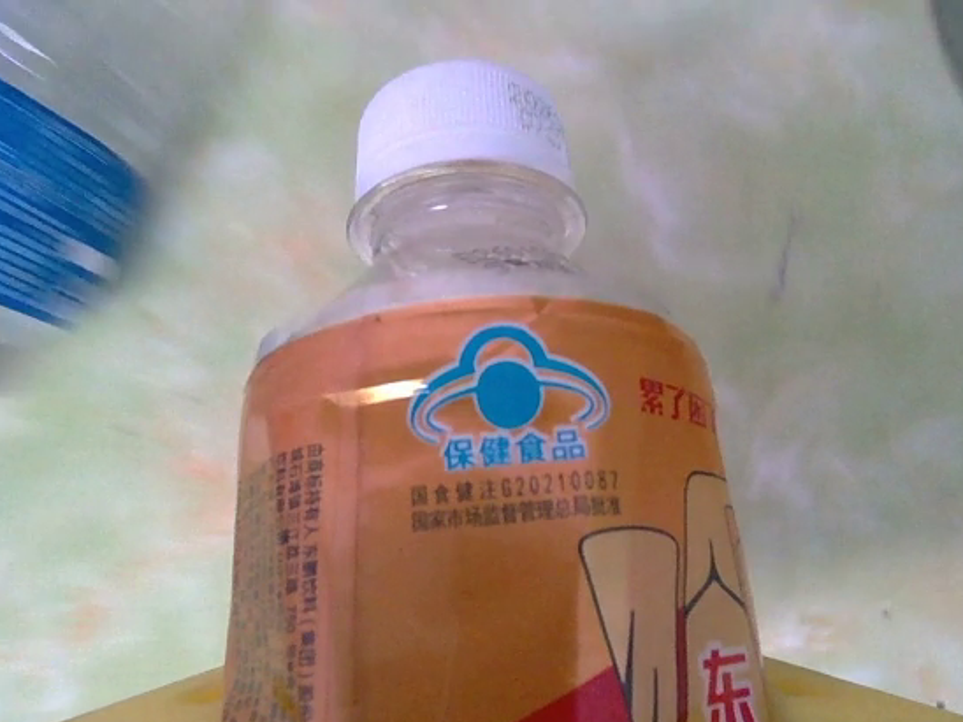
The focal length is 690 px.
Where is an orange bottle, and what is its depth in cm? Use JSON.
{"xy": [492, 628], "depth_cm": 5.9}
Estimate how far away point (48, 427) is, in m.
0.196
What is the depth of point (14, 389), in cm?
19.9
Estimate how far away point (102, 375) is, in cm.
19.6
